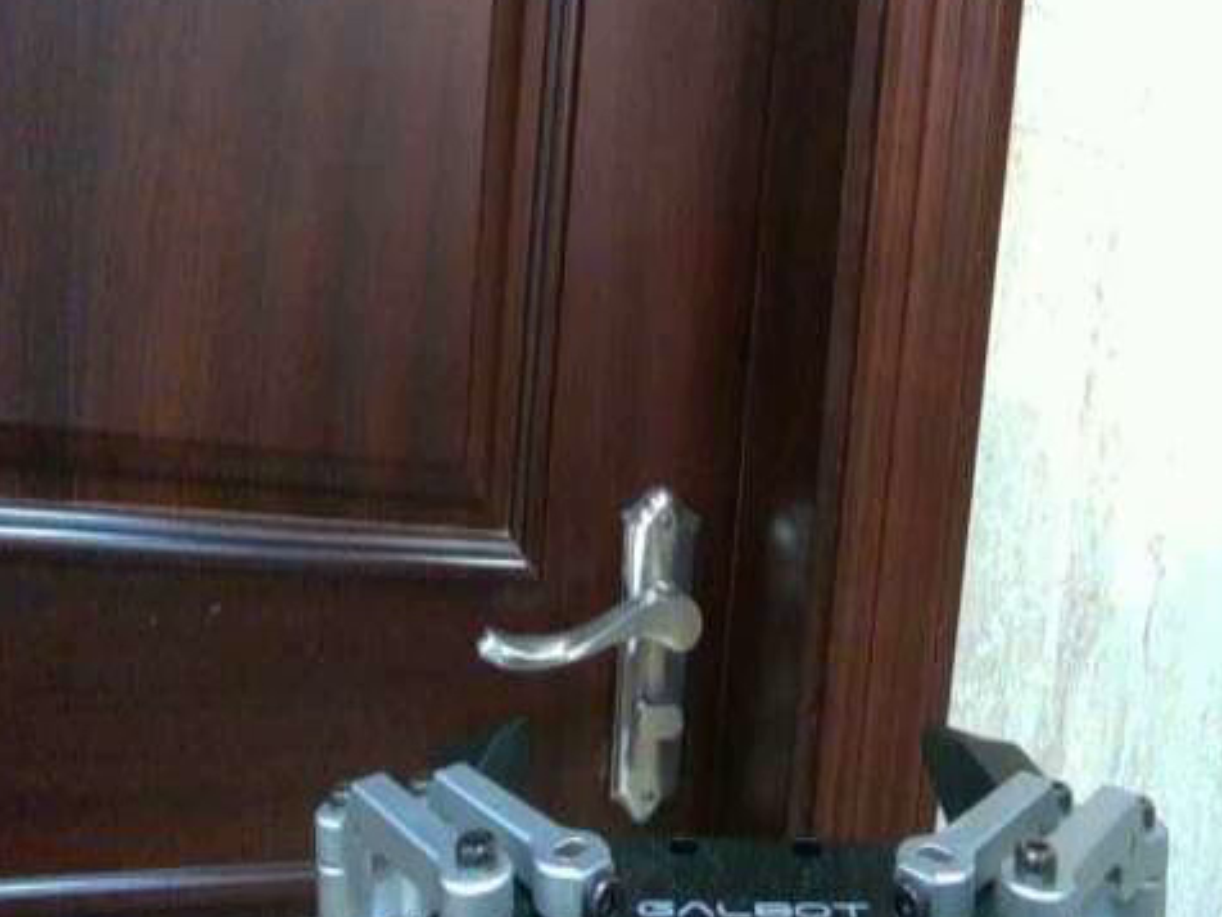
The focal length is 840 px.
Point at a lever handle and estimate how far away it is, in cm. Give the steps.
Position in the image: (663, 617)
Opposite edges: (477, 645), (698, 613)
Size in the image = √((698 - 477)² + (645 - 613)²) = 223 px
True size ≈ 11.7 cm
Depth = focal length × true size / size in the image = 840 × 11.7 / 223 = 44.1 cm
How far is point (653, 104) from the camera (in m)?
0.465
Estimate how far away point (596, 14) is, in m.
0.452
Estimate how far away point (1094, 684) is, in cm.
46.9
